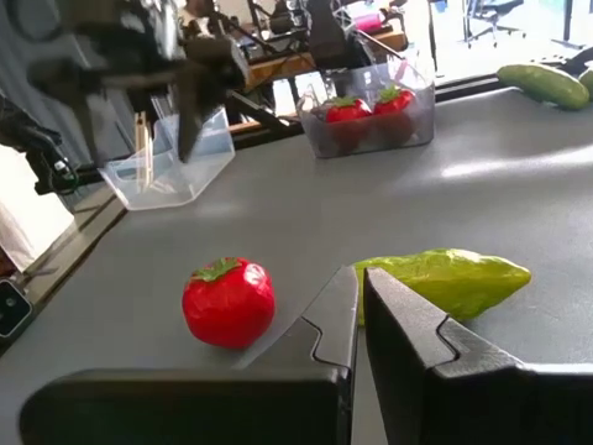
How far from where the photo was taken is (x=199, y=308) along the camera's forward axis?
0.284 meters

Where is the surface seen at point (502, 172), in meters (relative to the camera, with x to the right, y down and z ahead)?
(0.227, -0.055, 0.419)

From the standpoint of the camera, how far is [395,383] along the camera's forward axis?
0.240 ft

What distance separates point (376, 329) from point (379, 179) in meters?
0.427

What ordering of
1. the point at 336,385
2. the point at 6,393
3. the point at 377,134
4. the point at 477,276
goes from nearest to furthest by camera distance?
the point at 336,385, the point at 477,276, the point at 6,393, the point at 377,134

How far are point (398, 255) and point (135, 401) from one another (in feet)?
1.076

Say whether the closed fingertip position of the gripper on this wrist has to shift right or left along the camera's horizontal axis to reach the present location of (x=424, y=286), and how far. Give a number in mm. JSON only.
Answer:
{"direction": "right", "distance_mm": 65}

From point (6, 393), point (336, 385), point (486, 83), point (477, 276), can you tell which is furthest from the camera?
point (486, 83)

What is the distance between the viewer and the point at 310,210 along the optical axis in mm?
471

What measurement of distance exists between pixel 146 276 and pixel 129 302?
42mm

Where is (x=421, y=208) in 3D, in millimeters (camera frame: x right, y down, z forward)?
(130, -15, 401)

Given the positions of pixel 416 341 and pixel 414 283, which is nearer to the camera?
pixel 416 341

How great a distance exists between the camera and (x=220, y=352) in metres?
0.307

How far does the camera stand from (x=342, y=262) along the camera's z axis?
363 millimetres

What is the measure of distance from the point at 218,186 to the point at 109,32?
1.043 ft

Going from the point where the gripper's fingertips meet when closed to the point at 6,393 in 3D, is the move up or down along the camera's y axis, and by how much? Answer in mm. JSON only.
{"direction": "down", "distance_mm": 120}

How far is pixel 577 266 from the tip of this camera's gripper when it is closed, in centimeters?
24.6

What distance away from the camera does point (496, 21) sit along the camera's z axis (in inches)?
141.06

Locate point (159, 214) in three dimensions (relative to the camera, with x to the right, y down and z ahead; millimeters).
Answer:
(-197, -12, 601)

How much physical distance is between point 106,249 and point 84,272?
48mm

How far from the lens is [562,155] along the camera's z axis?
0.415 m

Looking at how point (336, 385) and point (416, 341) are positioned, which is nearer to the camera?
point (336, 385)

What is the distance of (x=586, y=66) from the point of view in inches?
24.12

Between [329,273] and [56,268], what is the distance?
0.374m

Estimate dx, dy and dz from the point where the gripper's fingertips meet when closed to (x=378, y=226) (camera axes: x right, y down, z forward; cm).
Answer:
(6.2, -1.4, 28.5)

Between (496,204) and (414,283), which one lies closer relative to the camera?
(414,283)

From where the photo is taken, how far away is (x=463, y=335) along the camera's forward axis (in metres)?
0.065
